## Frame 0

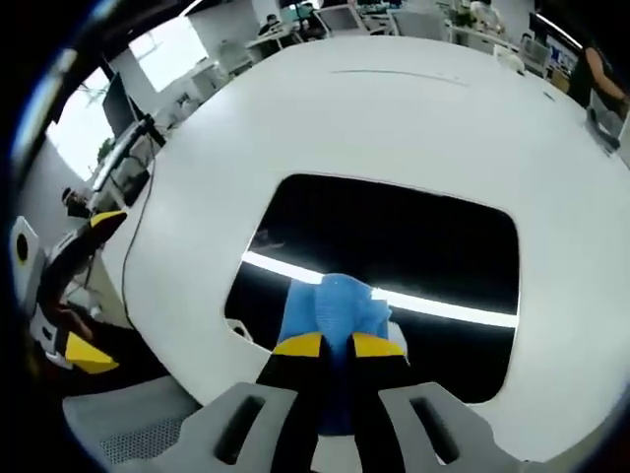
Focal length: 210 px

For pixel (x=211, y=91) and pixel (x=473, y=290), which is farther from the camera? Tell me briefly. Pixel (x=211, y=91) is deeper.
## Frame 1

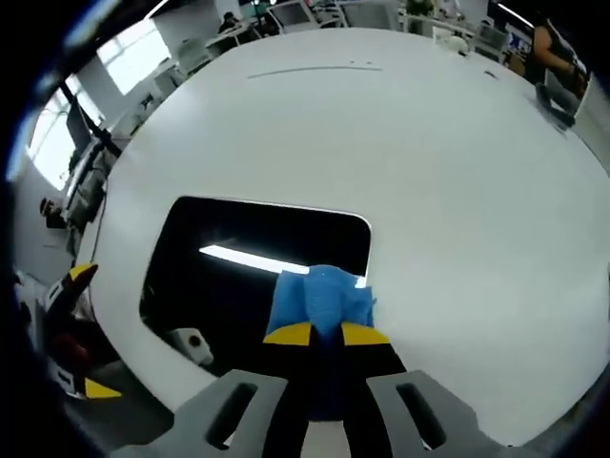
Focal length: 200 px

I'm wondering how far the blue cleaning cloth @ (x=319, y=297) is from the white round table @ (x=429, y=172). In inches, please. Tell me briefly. About 6.1 inches.
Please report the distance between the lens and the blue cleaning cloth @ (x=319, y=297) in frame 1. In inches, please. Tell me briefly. Roughly 4.3 inches from the viewpoint.
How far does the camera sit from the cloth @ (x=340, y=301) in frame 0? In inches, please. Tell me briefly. The camera is 4.4 inches from the cloth @ (x=340, y=301) in frame 0.
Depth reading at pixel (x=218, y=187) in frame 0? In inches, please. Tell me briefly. Around 9.2 inches.
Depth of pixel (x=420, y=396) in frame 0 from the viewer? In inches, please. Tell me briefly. Looks like 1.9 inches.
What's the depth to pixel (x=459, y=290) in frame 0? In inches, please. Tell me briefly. 4.8 inches or so.
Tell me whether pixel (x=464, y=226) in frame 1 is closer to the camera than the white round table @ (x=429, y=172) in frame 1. yes
